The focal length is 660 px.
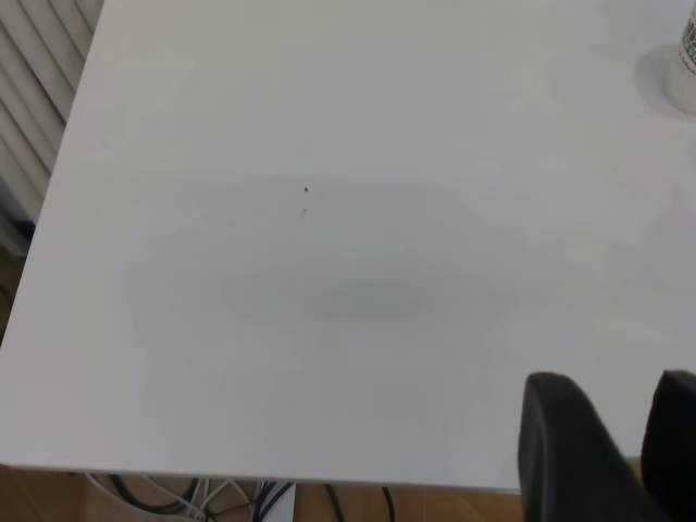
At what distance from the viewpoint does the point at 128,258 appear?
534 millimetres

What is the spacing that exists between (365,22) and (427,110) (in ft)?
0.405

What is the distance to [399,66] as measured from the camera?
0.623 m

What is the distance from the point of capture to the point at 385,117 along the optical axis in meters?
0.595

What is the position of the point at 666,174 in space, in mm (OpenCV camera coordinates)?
(258, -79, 559)

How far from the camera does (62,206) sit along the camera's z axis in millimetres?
559

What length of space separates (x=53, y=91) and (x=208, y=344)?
499mm

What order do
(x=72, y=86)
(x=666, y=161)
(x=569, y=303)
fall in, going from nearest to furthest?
(x=569, y=303)
(x=666, y=161)
(x=72, y=86)

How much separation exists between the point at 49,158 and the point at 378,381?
2.245 ft

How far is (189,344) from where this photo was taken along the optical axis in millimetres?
499

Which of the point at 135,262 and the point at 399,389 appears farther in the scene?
the point at 135,262

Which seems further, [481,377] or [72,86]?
[72,86]

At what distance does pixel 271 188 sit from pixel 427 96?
169mm

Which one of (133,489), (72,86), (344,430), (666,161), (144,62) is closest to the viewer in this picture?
(344,430)

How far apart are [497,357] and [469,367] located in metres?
0.022

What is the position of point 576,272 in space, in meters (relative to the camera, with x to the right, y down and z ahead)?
(0.172, 0.003, 0.519)

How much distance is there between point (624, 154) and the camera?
22.44 inches

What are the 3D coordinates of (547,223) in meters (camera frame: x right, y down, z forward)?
(0.155, -0.037, 0.540)

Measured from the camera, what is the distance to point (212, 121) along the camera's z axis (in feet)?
1.962

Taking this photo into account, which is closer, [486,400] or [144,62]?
[486,400]

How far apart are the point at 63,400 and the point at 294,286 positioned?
0.184m

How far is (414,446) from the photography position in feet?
1.508

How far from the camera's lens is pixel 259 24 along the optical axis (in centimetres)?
65.3
